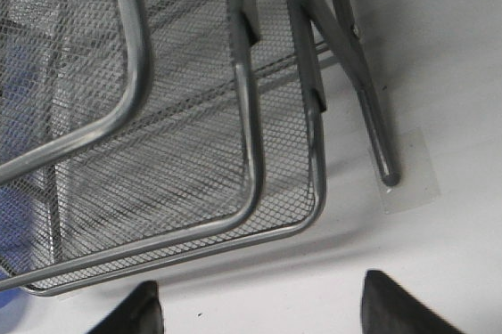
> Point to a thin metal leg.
(x=370, y=119)
